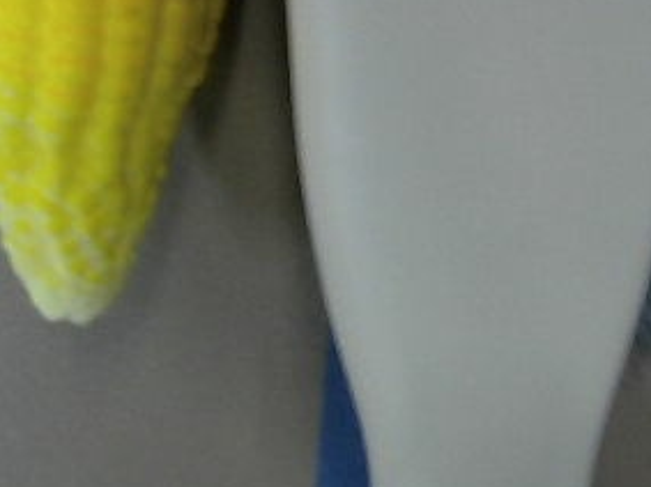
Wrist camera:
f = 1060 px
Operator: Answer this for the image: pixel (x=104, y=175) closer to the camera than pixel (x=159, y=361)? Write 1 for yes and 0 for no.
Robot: 1
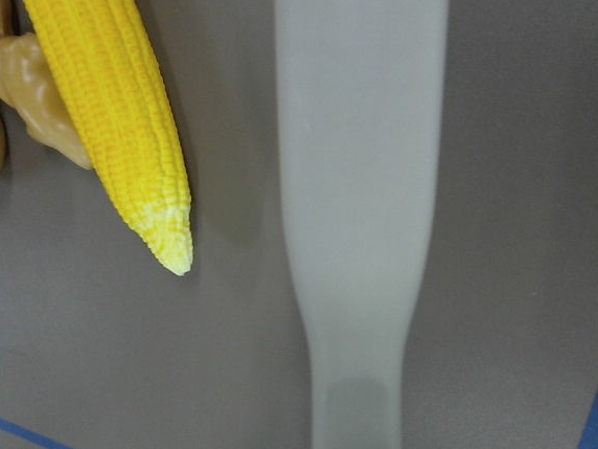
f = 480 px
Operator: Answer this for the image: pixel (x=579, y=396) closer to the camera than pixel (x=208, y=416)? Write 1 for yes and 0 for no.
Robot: 1
